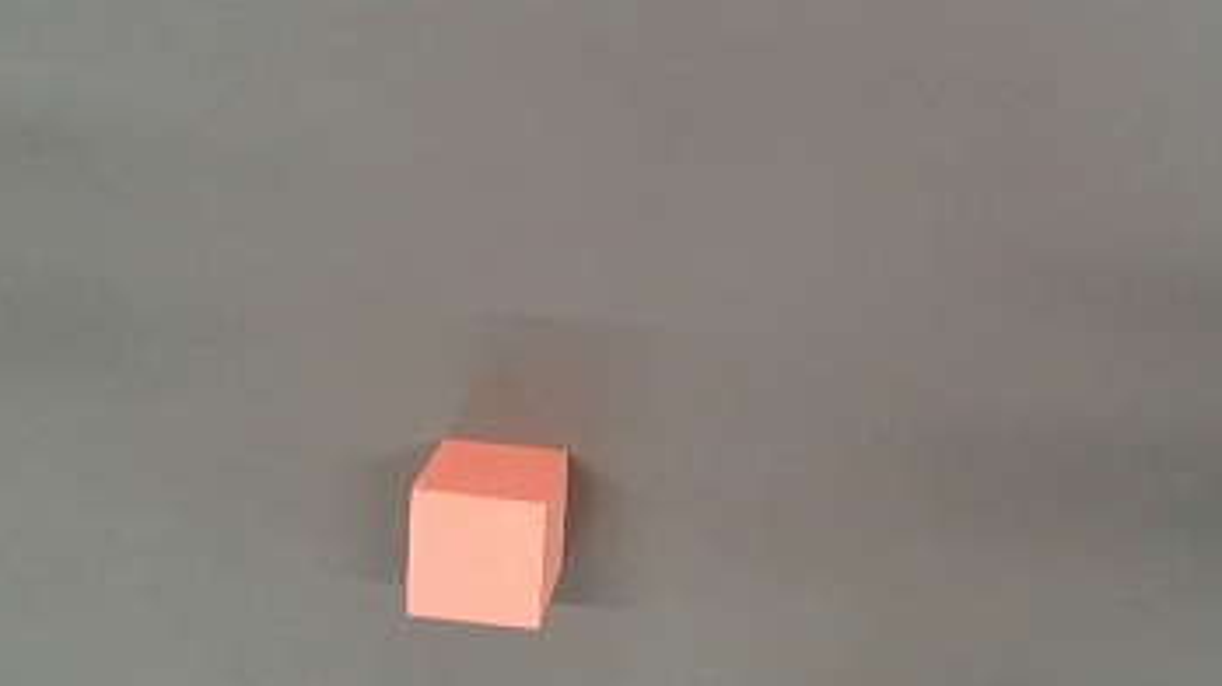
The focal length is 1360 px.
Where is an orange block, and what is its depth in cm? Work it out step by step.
Location: (488, 502)
Edge pixels: (477, 620), (494, 446)
Size in pixels = √((494 - 477)² + (620 - 446)²) = 175 px
Real size ≈ 7.9 cm
Depth = focal length · real size / size in pixels = 1360 · 7.9 / 175 = 61.4 cm
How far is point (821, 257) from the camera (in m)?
0.617
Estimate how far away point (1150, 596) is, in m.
0.659
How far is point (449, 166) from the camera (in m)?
0.610
